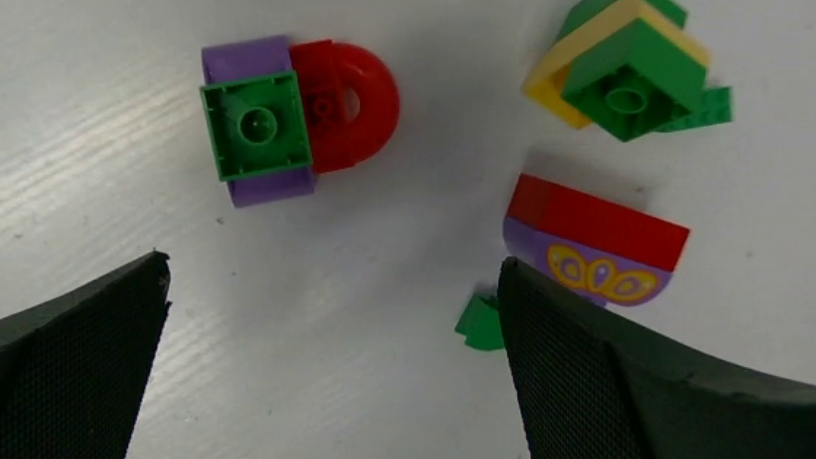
Q: Which horizontal direction does the green lego at (257, 126) take toward the purple lego at (599, 276) in this image, right or left?
A: right
Q: Which direction on screen, down or up, brings the green brick at (636, 82) to the purple lego at (599, 276)?
A: down
Q: Where is the green lego at (257, 126) relative to the green brick at (636, 82) in the image, left or right?
A: left
Q: Vertically in the frame, which direction is the purple lego at (599, 276) from the green lego at (257, 126): down or up?
A: down
